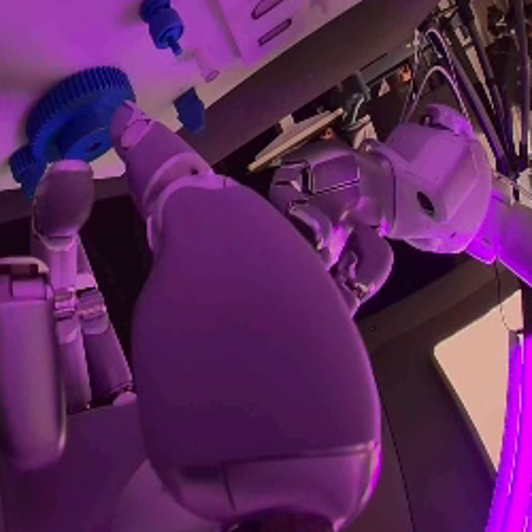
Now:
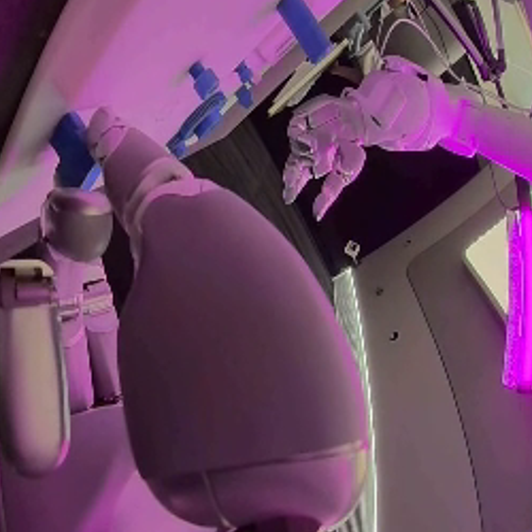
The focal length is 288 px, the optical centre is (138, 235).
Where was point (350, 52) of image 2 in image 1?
[343, 123]
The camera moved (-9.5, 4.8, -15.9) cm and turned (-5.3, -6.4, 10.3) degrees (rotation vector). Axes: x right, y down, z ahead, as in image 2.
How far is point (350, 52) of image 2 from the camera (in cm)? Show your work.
In image 1: (343, 123)
Lens distortion: too large to triangulate
Depth by eye ~ 119.1 cm
